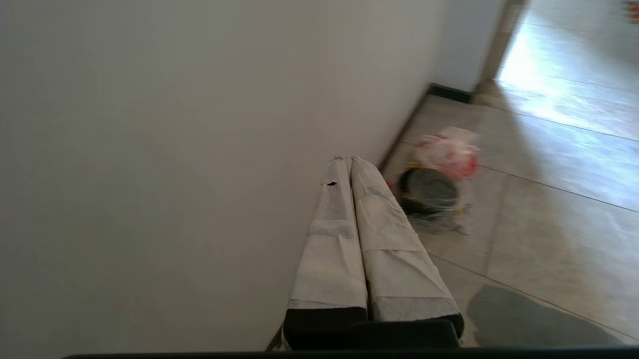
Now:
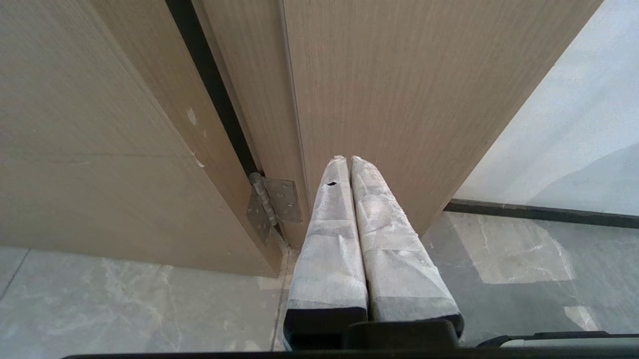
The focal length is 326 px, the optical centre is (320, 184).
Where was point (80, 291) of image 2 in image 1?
out of view
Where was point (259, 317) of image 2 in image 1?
out of view
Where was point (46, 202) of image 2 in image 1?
out of view
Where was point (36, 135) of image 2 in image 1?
out of view
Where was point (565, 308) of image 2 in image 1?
out of view
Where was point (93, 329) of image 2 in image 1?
out of view
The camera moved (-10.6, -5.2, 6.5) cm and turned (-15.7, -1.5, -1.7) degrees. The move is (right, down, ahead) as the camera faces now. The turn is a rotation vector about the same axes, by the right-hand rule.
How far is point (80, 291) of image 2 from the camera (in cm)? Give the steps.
In image 1: out of view, so can't triangulate
Depth by eye ≈ 69.4 cm
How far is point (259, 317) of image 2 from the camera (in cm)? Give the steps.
In image 1: out of view, so can't triangulate
Depth by eye ≈ 65.4 cm
